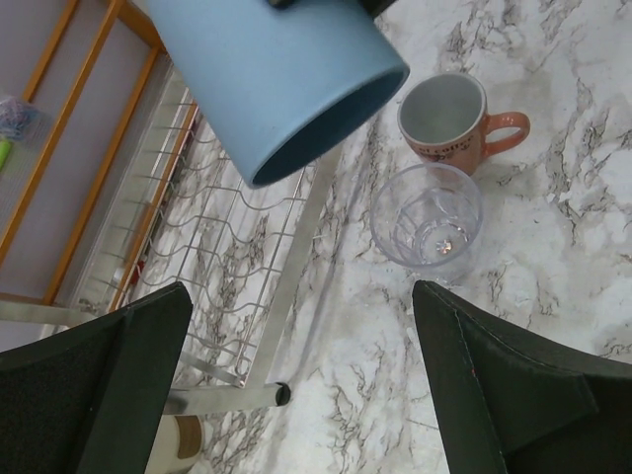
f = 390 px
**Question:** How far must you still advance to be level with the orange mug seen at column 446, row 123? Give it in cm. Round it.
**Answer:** Approximately 21 cm.

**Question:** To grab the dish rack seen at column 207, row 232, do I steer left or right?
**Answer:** Left.

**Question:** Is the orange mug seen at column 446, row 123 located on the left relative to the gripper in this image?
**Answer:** No.

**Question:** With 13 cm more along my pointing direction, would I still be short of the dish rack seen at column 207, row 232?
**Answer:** Yes.

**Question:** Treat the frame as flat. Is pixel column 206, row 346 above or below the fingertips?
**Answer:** Below.

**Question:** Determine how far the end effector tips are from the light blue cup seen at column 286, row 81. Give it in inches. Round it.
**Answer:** Approximately 3 in.

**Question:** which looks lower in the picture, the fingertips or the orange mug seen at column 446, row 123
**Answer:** The fingertips.

